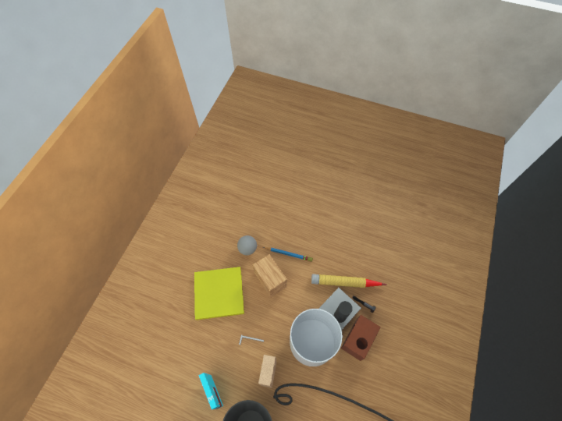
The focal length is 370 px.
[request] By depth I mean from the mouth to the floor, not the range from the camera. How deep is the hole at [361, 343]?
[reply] 32 millimetres.
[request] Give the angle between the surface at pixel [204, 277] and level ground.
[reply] 0 deg.
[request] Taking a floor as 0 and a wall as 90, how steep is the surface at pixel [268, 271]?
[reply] 0 deg.
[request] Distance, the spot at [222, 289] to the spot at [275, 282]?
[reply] 111 millimetres.
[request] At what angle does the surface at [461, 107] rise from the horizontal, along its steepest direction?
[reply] 90 deg.
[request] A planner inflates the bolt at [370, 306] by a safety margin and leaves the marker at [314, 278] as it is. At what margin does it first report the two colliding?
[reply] 16 millimetres.
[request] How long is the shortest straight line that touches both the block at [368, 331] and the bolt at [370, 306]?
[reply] 24 millimetres.
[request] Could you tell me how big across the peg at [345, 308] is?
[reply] 23 millimetres.
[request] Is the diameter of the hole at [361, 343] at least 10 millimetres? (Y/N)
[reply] Y.
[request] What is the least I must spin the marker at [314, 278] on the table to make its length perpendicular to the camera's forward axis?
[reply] 5 deg.
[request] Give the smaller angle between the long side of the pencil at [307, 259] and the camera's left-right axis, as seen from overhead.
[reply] 15 deg.
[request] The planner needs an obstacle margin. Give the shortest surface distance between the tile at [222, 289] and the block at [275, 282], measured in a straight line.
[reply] 26 millimetres.
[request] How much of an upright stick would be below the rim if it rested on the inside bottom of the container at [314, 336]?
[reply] 85 millimetres.
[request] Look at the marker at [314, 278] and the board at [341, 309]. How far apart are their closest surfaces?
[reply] 5 millimetres.
